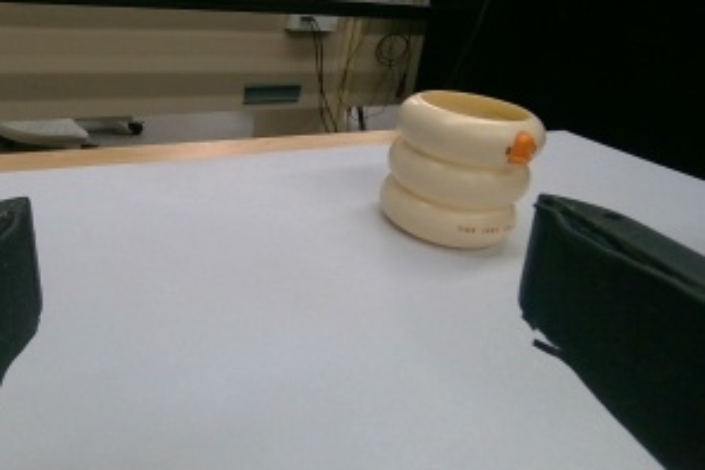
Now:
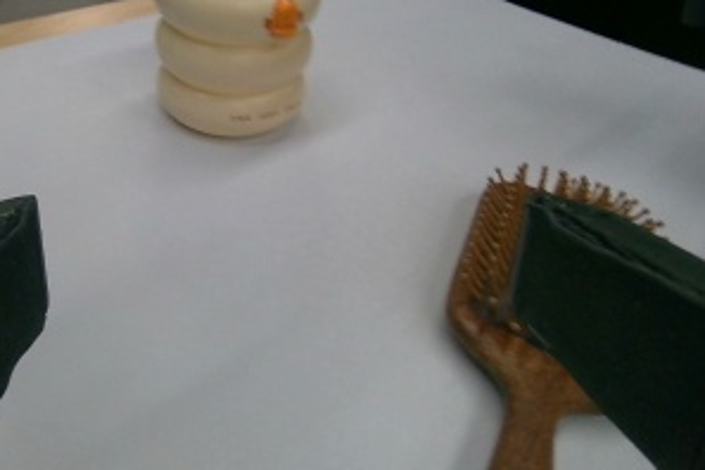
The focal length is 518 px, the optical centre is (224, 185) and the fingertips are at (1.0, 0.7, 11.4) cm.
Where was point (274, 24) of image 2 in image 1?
[512, 152]
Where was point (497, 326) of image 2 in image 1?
out of view
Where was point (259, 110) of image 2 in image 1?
[484, 225]
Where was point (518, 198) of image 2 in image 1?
out of view
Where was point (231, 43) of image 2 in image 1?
[469, 164]
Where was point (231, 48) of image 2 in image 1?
[467, 168]
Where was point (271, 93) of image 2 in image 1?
[496, 212]
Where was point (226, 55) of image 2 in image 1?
[458, 174]
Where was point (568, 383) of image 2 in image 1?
out of view
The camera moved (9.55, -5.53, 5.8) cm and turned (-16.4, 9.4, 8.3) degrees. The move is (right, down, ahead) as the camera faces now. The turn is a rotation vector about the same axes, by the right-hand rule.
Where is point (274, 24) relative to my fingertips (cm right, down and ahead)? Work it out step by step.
Match in image 1: (512, 152)
Lens distortion: small
Corrected for the turn = (512, 152) rotated by (16.4, -9.4, -8.3) degrees = (406, -32)
Shift in x = 406 - 274 = 132 px
Pixels from centre = 406 - 224 = 182 px
Depth = (focal length * move right - pixels from centre * move ahead) / shift = (518 * 9.55 - 182 * 5.8) / 132 = (4946.9 - 1055.6) / 132 = 3891.3 / 132 = 29.5 cm
Right of the camera = (x - centre x) * depth / focal length = (274 - 224) * 29.5 / 518 = 2.8 cm
Down from the camera = (y - centre y) * depth / focal length = (24 - 185) * 29.5 / 518 = -9.2 cm
From the fingertips = (right, down, depth) - fingertips = (2.8, -9.2, 29.5) - (1.0, 0.7, 11.4) = (1.8, -9.9, 18.1) cm
Between the fingers? no
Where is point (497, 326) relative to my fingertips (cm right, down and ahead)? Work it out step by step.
Match in image 1: out of view, so can't triangulate
Depth ~ 21.9 cm
Right of the camera ~ 11.7 cm
Down from the camera ~ 6.0 cm
From the fingertips = (right, down, depth) - fingertips = (11.7, 6.0, 21.9) - (1.0, 0.7, 11.4) = (10.7, 5.3, 10.5) cm
Between the fingers? no
